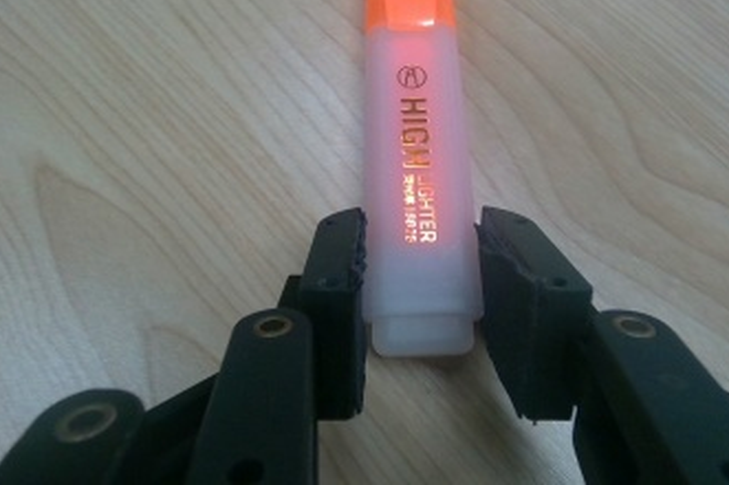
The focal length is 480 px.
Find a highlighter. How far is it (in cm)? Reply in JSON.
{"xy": [421, 298], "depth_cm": 8.6}
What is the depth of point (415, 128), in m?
0.117
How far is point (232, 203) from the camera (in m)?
0.121
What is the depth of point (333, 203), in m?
0.121
